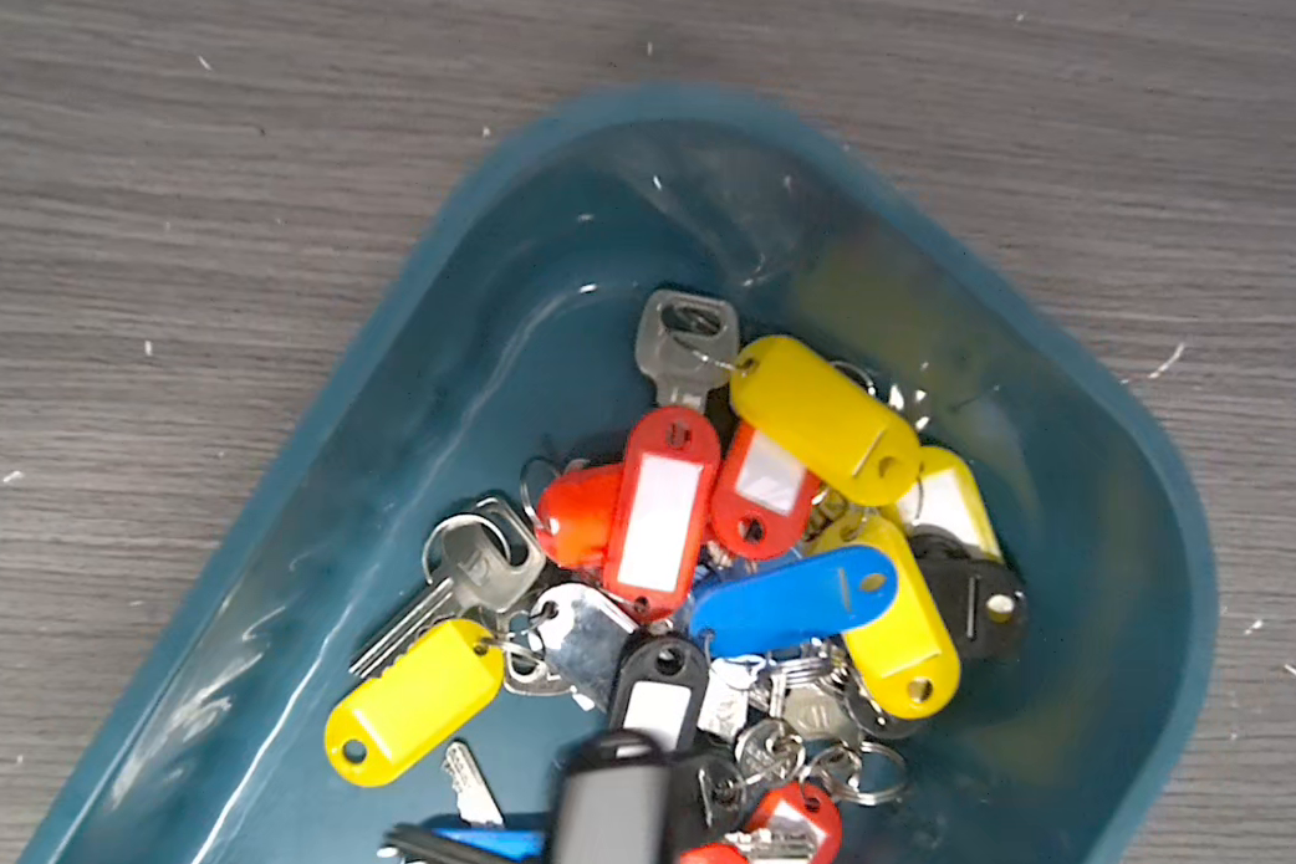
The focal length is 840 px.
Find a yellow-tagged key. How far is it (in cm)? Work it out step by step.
Position in the image: (404, 712)
Edge pixels: (335, 766), (494, 641)
Apparent span = √((494 - 335)² + (766 - 641)²) = 202 px
Physical span ≈ 4.8 cm
Distance = focal length × physical span / apparent span = 840 × 4.8 / 202 = 20.0 cm
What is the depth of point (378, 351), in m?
0.138
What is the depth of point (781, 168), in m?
0.149
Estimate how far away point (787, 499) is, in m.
0.194
